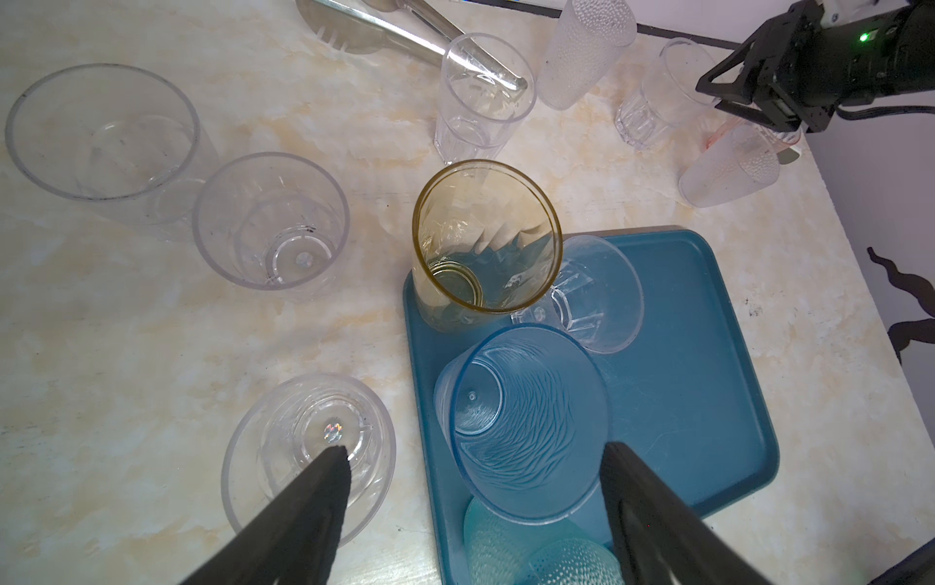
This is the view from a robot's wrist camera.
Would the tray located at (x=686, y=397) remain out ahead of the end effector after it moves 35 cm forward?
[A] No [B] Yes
A
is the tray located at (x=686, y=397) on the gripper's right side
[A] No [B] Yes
B
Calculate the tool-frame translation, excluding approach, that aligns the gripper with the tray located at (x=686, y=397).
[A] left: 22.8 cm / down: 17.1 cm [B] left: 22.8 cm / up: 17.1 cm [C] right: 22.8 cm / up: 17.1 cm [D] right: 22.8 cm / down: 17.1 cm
D
